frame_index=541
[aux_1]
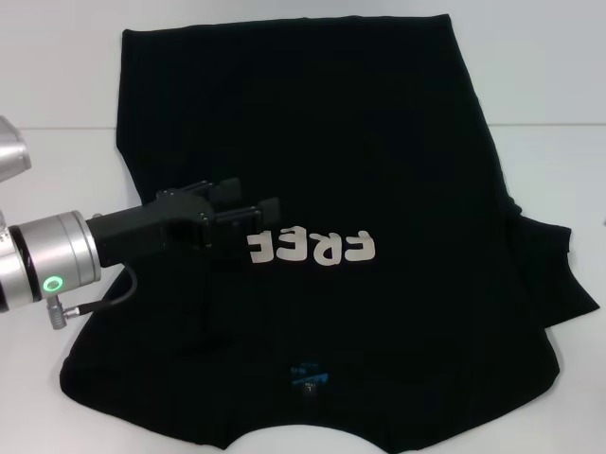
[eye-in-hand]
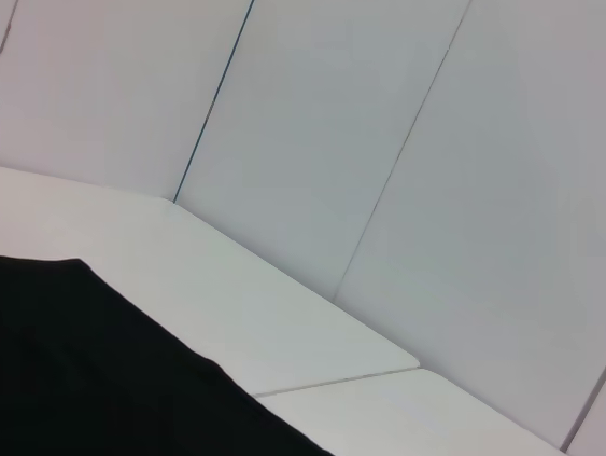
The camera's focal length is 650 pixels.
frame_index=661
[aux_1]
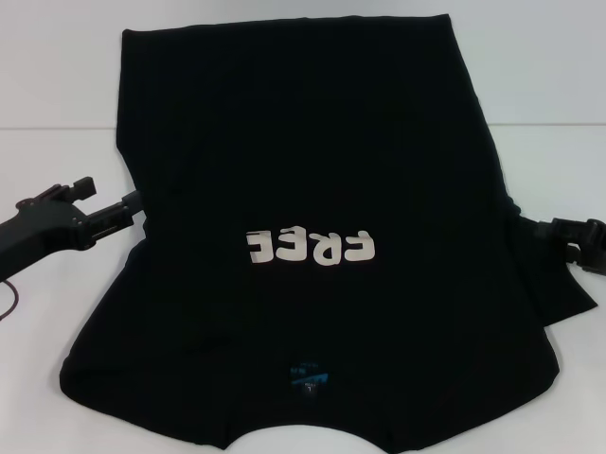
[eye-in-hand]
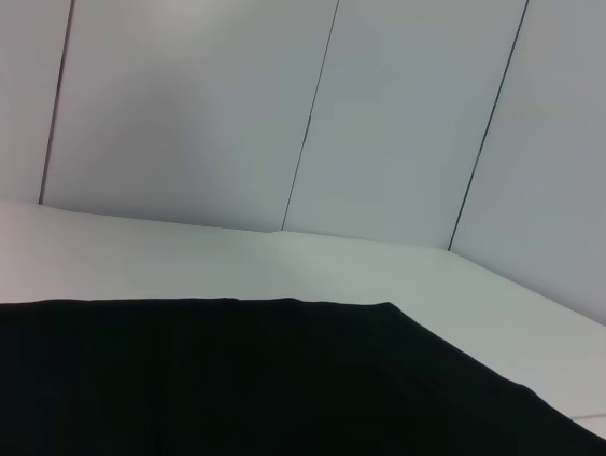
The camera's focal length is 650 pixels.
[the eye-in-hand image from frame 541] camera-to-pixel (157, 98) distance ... 1128mm
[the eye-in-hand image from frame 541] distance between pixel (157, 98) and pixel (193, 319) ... 532mm
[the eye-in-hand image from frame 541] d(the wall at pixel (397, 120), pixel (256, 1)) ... 366mm
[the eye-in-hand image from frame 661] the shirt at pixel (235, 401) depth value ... 504mm
